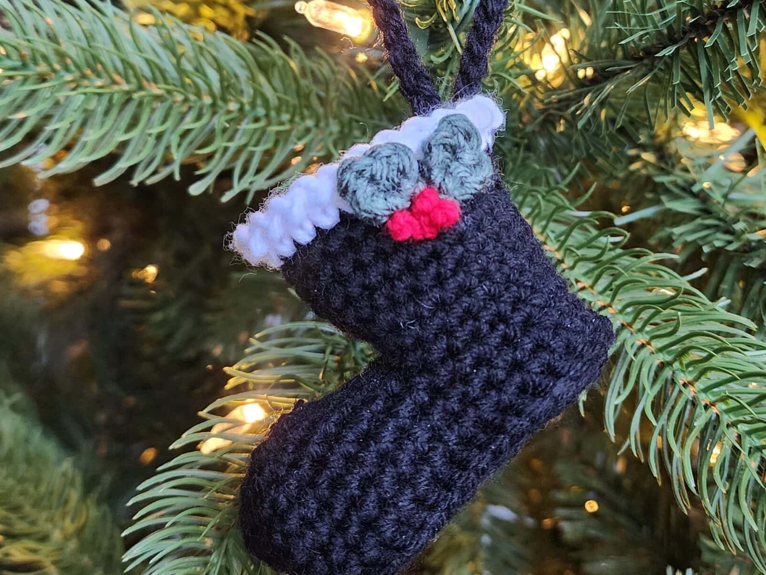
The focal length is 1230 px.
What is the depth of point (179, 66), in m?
0.258
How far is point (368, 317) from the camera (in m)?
0.234
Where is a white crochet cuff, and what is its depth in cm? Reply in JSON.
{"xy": [323, 189], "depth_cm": 23.2}
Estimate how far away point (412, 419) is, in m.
0.233
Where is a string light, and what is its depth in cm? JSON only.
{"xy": [336, 18], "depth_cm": 27.3}
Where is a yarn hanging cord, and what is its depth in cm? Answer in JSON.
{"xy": [391, 10], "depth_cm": 23.4}
